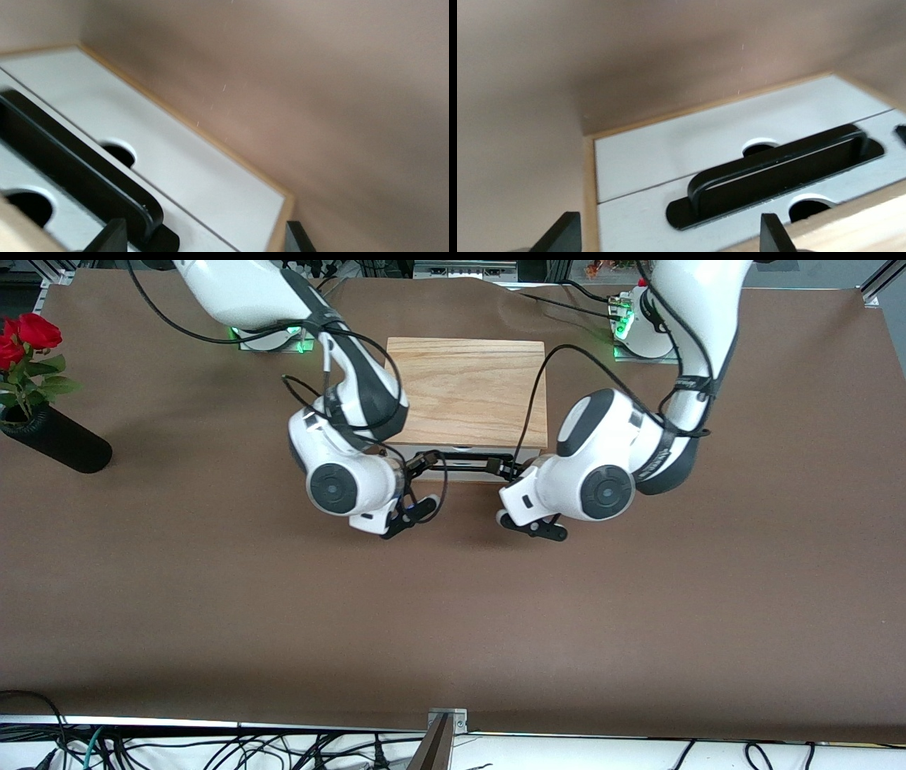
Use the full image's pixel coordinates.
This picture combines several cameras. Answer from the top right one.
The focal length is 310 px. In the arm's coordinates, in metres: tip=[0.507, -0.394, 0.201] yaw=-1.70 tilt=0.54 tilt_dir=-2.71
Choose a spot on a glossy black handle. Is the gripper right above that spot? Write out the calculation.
Glossy black handle: pixel (774, 176)
Going straight down, the gripper lands at: (623, 70)
Error right in the picture ≈ 0.098 m
Error up in the picture ≈ -0.043 m
Picture right, in the arm's axes = (cos(yaw), sin(yaw)) = (cos(-1.70), sin(-1.70)) = (-0.129, -0.992)
Picture up, in the arm's axes = (-sin(yaw), cos(yaw)) = (0.992, -0.129)
Move = error right × picture right + error up × picture up = 0.098 × (-0.129, -0.992) + (-0.043) × (0.992, -0.129) = (-0.055, -0.092) m
Goal = tip + move = (0.507, -0.394) + (-0.055, -0.092) = (0.452, -0.486) m
Distance to move = √((-0.055)² + (-0.092)²) = 0.107 m
Lined up (within 0.02 m)? 0.107 ≥ 0.02, so no
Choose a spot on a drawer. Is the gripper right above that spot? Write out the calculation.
Drawer: pixel (696, 215)
Going straight down, the gripper lands at: (623, 70)
Error right in the picture ≈ 0.029 m
Error up in the picture ≈ -0.060 m
Picture right, in the arm's axes = (cos(yaw), sin(yaw)) = (cos(-1.70), sin(-1.70)) = (-0.129, -0.992)
Picture up, in the arm's axes = (-sin(yaw), cos(yaw)) = (0.992, -0.129)
Move = error right × picture right + error up × picture up = 0.029 × (-0.129, -0.992) + (-0.060) × (0.992, -0.129) = (-0.063, -0.021) m
Goal = tip + move = (0.507, -0.394) + (-0.063, -0.021) = (0.444, -0.415) m
Distance to move = √((-0.063)² + (-0.021)²) = 0.066 m
Lined up (within 0.02 m)? 0.066 ≥ 0.02, so no
